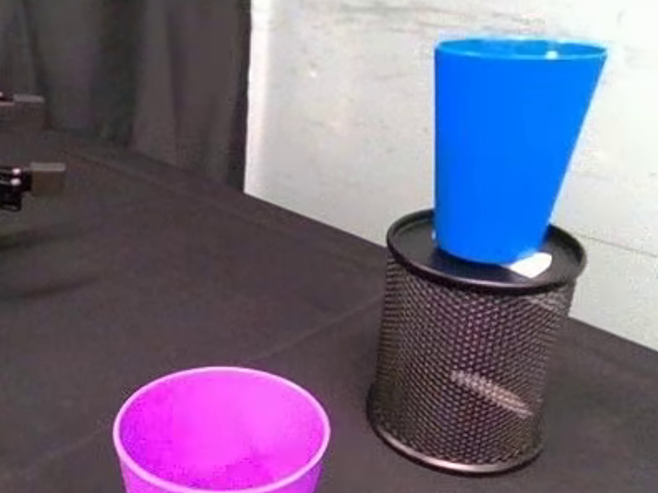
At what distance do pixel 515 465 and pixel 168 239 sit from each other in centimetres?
33.6

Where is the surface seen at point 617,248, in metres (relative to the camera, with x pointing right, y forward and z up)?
(0.302, 0.731, -0.004)

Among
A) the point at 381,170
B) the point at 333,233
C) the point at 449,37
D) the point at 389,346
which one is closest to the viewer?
the point at 389,346

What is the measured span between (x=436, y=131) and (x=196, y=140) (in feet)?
2.459

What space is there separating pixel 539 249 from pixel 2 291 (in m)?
0.338

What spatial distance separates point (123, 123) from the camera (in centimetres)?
92.5

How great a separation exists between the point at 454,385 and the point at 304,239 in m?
0.290

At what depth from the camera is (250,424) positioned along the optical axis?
0.221 metres

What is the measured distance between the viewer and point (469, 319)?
26.8 centimetres

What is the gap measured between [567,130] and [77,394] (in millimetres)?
259

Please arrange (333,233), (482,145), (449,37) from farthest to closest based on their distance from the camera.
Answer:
(449,37) → (333,233) → (482,145)

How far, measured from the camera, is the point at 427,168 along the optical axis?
0.862m

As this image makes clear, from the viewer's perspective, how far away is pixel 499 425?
29.2 centimetres

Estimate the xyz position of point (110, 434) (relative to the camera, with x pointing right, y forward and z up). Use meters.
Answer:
(-0.105, 0.300, -0.091)

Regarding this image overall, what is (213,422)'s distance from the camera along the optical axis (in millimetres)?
220

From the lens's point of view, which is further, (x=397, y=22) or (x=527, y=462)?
(x=397, y=22)

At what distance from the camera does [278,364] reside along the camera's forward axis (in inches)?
14.73

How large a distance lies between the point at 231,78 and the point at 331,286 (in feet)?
1.867

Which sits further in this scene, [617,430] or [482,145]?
[617,430]

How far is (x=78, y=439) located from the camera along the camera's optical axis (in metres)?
0.294

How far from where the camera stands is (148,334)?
392mm

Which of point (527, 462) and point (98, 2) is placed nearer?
point (527, 462)

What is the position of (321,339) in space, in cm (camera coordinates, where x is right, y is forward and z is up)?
(-0.5, 40.6, -5.8)
